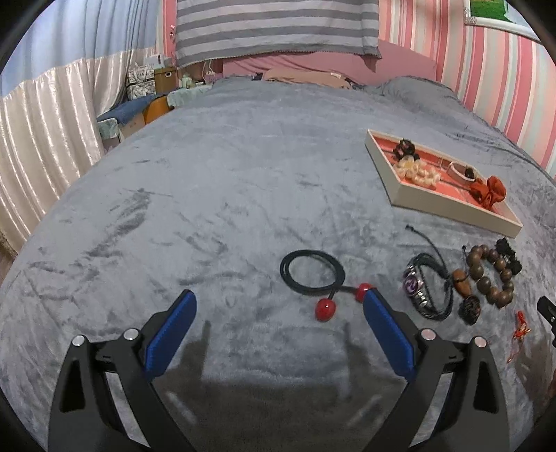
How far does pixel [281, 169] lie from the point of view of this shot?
~312 mm
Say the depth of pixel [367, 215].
~240 mm
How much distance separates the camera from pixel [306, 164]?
~327 mm
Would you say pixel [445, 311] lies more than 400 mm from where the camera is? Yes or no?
No
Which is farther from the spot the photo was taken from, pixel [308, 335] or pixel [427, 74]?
Pixel [427, 74]
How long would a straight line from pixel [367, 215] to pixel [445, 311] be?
~144 mm
